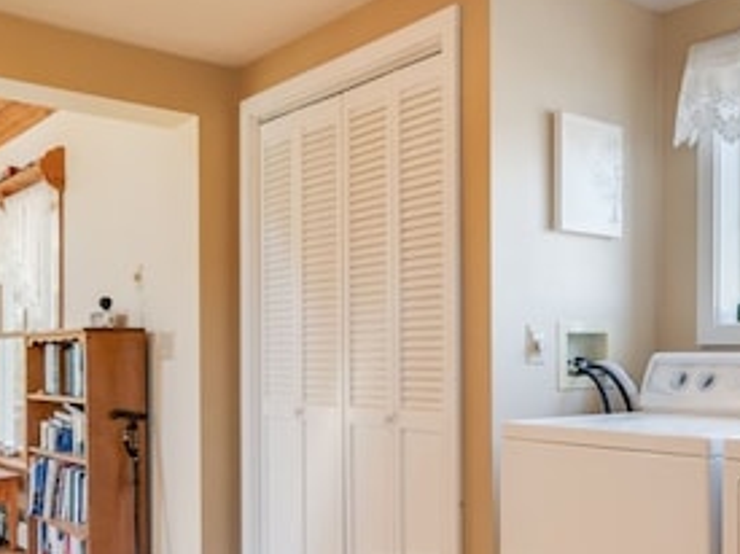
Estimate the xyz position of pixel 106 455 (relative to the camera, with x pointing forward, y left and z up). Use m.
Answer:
(4.00, 1.11, -0.80)

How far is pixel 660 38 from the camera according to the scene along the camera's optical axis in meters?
2.93

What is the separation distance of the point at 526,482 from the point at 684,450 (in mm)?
521

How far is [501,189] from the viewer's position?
2.50 metres

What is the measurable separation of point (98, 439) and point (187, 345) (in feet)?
2.00

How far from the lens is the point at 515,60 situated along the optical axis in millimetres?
2566

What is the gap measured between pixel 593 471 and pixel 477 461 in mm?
584

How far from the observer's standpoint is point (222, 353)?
147 inches

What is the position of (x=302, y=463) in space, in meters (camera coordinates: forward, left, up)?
(3.35, 0.24, -0.72)

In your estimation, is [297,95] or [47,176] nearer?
[297,95]

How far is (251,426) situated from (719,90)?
222 cm

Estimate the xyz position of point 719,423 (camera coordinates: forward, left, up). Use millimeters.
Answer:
(2077, -906, -377)

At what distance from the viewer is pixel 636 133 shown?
2.83 m

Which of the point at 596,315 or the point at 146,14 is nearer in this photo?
the point at 596,315

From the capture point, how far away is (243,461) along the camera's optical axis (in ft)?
12.0

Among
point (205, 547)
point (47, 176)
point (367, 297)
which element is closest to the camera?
point (367, 297)

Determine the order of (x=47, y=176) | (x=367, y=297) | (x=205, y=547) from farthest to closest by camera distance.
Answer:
(x=47, y=176) → (x=205, y=547) → (x=367, y=297)

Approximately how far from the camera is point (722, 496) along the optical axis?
5.41ft

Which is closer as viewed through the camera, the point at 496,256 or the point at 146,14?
the point at 496,256

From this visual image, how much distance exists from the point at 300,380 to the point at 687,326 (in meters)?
1.49

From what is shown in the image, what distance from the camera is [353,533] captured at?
3.04 metres

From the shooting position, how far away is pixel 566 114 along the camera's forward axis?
103 inches

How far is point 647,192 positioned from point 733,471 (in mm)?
1414
